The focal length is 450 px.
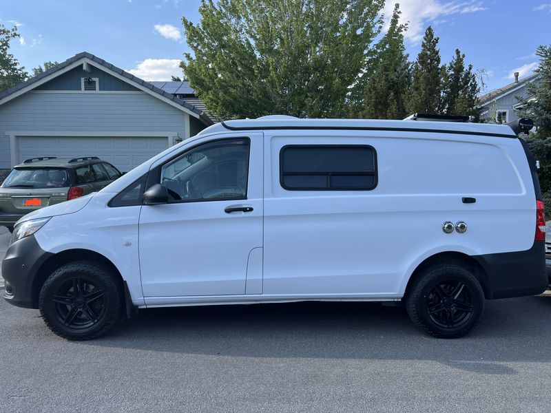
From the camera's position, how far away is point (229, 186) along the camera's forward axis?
14.0 ft

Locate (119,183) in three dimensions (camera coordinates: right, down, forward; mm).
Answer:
(-1456, -215, 4238)

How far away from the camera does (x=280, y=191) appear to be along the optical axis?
4.23 metres

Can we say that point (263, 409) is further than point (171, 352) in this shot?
No

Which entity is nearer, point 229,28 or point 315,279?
point 315,279

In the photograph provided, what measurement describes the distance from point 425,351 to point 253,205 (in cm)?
205

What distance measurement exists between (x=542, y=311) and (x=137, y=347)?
178 inches

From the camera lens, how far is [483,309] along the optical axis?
14.3 ft

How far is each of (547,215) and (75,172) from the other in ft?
33.4

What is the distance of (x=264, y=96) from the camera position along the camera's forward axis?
1418cm

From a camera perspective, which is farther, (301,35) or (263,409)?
(301,35)

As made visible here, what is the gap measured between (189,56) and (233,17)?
203cm

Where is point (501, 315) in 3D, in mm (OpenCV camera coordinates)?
(2552, 1235, 5137)

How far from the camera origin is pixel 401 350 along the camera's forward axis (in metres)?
4.11

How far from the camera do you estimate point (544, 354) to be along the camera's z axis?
4.04 metres

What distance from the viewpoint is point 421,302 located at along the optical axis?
4340 millimetres

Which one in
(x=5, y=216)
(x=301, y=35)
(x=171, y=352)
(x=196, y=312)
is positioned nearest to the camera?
(x=171, y=352)

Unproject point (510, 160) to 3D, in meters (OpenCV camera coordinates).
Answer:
(2.30, -0.45, 4.44)

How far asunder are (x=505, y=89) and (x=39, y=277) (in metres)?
31.1

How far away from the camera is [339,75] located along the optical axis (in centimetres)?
1438

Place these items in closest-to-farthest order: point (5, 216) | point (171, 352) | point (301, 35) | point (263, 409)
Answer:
point (263, 409)
point (171, 352)
point (5, 216)
point (301, 35)

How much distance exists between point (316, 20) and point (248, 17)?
235cm

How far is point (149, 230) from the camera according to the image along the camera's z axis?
4152 millimetres
